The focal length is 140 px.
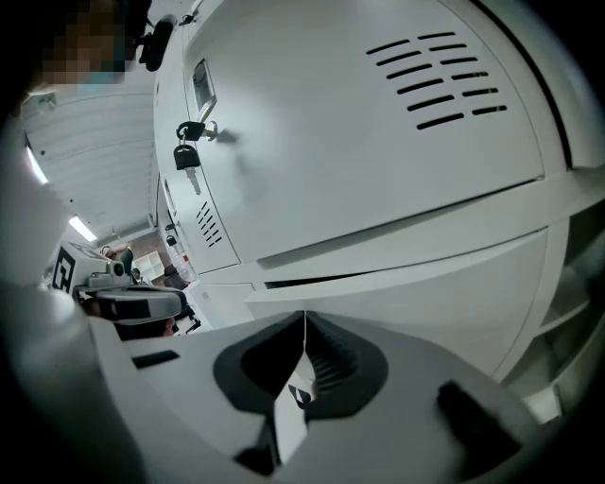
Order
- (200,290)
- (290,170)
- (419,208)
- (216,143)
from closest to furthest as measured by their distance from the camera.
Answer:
(419,208) → (290,170) → (216,143) → (200,290)

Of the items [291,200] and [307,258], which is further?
[307,258]

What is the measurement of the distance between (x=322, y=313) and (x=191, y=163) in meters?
0.171

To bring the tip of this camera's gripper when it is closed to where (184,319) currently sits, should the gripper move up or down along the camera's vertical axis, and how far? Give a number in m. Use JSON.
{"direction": "down", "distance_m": 1.211}

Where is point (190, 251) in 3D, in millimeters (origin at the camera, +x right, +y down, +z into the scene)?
(-287, 28, 301)

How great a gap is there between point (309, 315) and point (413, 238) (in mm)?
90

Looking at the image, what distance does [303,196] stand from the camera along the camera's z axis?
0.301ft

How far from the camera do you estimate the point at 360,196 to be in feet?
0.249

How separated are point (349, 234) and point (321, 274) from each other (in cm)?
4.3

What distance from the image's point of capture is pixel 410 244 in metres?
0.075

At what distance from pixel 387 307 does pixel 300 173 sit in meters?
0.116

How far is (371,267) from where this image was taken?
0.093 metres

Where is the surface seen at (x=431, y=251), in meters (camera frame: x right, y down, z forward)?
(0.076, 0.007, 0.069)

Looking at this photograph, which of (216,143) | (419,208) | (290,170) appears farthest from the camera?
(216,143)

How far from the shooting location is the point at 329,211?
88 mm

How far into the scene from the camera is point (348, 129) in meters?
0.065

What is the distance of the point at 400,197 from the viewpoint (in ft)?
0.218

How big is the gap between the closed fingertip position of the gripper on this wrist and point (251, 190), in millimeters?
102

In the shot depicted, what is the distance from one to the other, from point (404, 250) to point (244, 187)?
0.427 ft

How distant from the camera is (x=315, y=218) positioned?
94 mm

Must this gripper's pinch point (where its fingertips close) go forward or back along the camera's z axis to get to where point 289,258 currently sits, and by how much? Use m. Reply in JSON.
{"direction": "forward", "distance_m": 0.023}

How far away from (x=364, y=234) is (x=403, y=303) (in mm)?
62

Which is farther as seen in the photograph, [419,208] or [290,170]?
[290,170]

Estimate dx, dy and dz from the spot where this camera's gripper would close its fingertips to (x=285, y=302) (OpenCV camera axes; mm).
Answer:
(-11, 4, 19)

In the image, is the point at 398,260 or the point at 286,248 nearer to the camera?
the point at 398,260

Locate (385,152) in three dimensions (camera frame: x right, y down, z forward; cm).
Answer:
(4.2, -4.6, 6.2)

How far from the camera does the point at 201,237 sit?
0.227 metres
